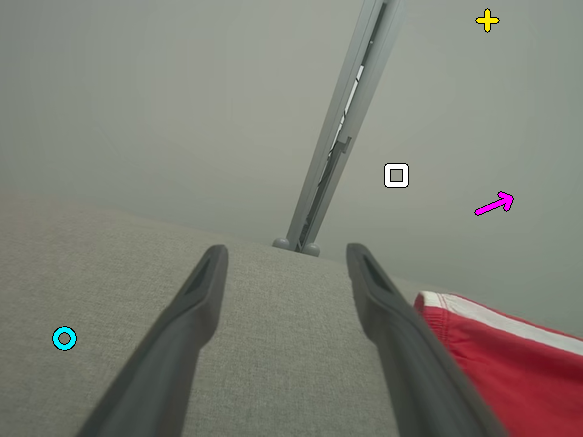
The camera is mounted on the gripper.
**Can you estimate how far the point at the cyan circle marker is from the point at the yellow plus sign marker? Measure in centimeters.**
75.1

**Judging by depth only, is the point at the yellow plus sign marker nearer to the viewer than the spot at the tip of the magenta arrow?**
yes

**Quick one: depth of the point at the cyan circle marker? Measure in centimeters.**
19.4

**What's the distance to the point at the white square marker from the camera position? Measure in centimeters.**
65.2

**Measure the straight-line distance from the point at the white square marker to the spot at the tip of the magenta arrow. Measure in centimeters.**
27.6

